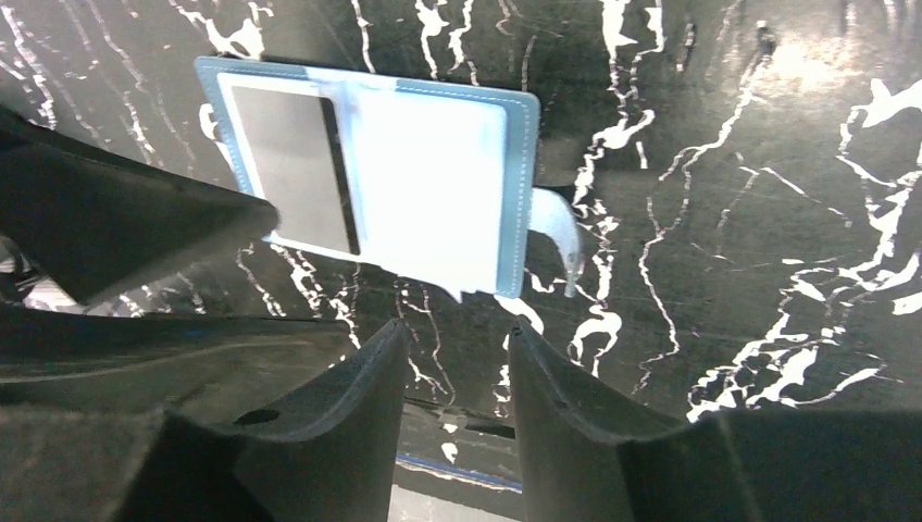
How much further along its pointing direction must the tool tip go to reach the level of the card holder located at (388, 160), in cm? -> 8.8 cm along the approach axis.
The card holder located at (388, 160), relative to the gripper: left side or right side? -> Confirmed: left.
